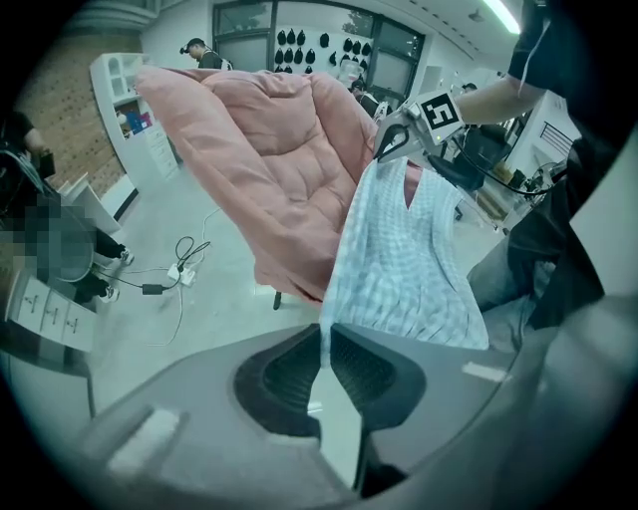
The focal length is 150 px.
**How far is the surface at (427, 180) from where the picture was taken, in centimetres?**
It's about 43.6 cm away.

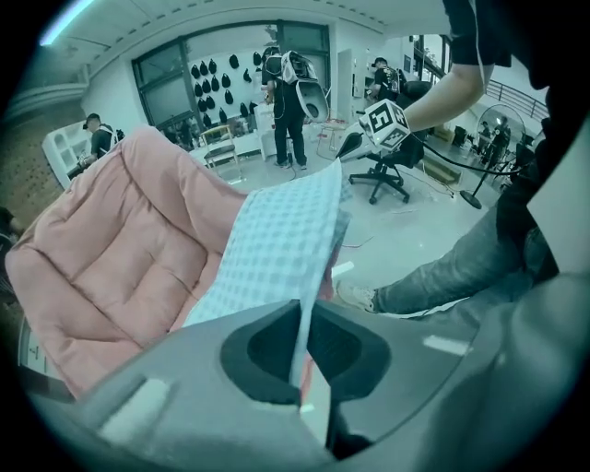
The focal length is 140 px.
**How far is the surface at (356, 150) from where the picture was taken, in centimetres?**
It's about 31.2 cm away.

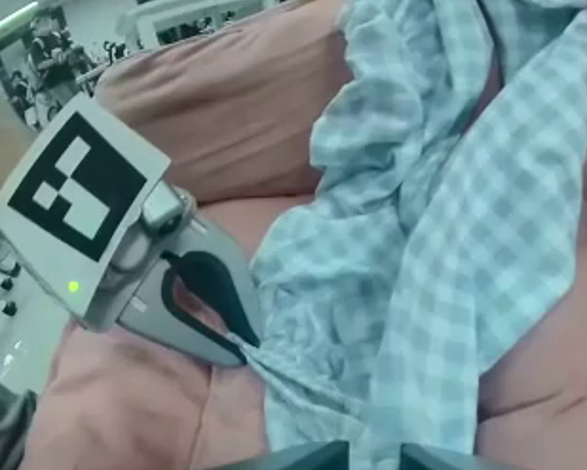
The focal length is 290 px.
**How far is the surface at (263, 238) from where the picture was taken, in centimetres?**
It's about 28.4 cm away.

